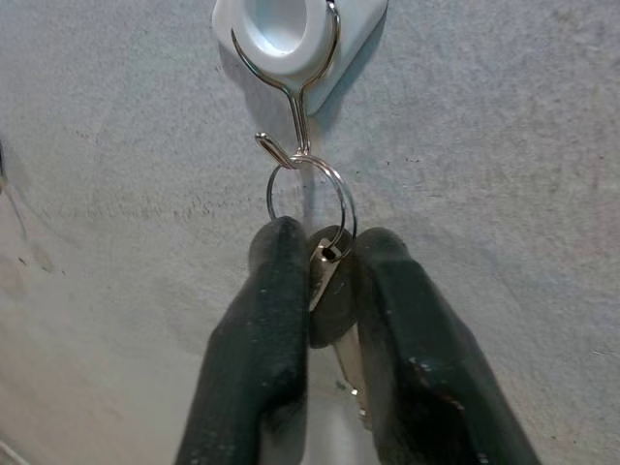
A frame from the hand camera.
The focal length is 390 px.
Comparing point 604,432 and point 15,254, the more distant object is point 15,254.
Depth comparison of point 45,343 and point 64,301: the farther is point 45,343.
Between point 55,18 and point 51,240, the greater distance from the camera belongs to point 51,240.
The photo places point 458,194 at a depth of 4.1 inches.
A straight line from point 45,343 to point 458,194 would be 16.3 inches long.
